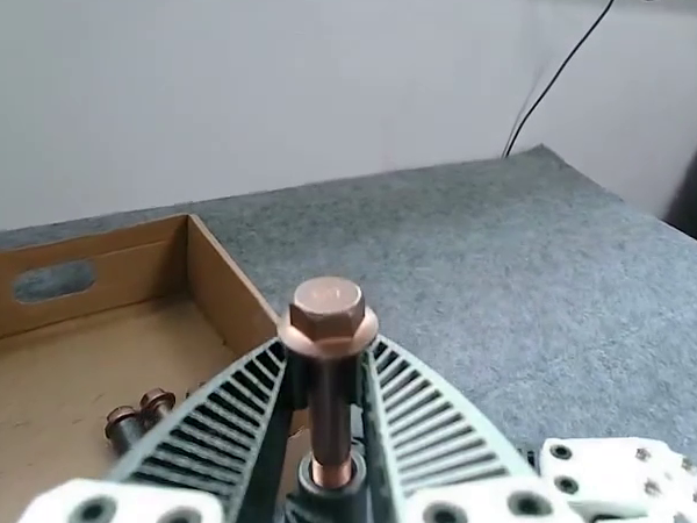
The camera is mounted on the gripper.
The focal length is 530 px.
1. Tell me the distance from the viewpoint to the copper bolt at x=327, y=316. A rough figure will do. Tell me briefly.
Along the camera's viewing axis, the copper bolt at x=327, y=316 is 11 centimeters out.
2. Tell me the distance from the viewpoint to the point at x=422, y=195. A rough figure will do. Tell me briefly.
Along the camera's viewing axis, the point at x=422, y=195 is 56 centimeters out.
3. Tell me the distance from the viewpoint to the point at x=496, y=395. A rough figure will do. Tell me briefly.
Along the camera's viewing axis, the point at x=496, y=395 is 36 centimeters out.
